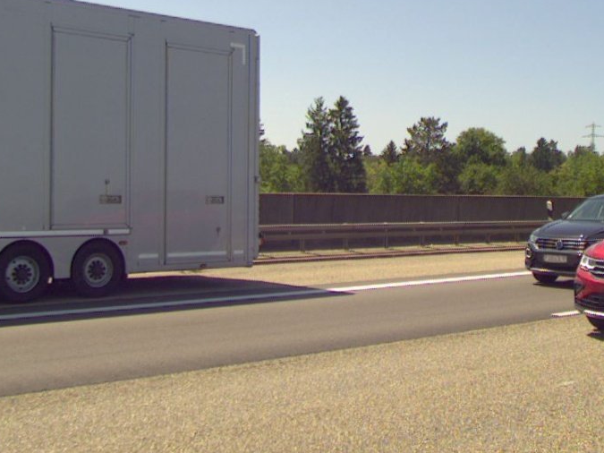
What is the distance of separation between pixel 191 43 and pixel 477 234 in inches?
547

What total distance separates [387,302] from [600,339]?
137 inches

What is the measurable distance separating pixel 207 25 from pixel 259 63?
1.09m

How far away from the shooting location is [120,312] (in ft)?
35.8

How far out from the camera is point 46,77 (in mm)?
11987

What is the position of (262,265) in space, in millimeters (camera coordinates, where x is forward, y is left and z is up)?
(17907, 791, -743)

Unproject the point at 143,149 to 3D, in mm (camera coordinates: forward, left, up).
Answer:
(12983, 2320, 1077)

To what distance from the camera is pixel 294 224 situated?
20983 millimetres

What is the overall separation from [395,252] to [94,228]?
9.70 m

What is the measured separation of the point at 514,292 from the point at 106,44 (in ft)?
22.7

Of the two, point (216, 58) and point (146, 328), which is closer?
point (146, 328)

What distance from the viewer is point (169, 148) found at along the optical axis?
1326cm

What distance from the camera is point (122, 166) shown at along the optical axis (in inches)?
503

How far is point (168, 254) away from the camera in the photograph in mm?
13295

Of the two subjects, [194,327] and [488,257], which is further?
[488,257]

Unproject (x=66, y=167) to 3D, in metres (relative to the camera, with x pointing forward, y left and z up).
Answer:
(12.23, 3.24, 0.78)

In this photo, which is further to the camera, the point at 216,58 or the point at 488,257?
the point at 488,257

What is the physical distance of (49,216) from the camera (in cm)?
1208

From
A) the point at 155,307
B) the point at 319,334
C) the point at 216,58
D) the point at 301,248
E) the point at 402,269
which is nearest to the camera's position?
the point at 319,334

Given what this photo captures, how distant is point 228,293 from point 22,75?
4.18m

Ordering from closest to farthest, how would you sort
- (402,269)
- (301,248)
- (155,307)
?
(155,307) < (402,269) < (301,248)

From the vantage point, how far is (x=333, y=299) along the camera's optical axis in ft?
41.0

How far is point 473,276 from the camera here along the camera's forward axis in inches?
650
